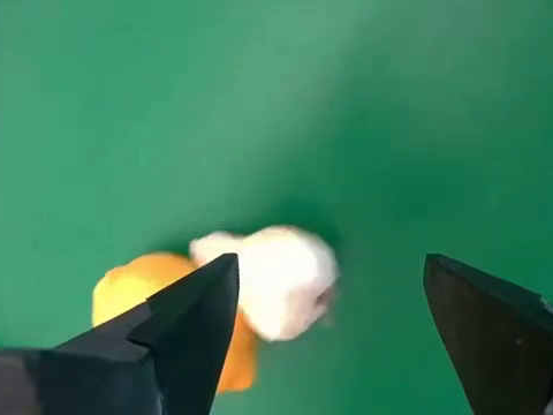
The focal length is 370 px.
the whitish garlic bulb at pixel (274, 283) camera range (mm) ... 144
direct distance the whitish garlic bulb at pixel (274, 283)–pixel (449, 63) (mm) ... 113
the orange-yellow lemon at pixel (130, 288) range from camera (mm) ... 155
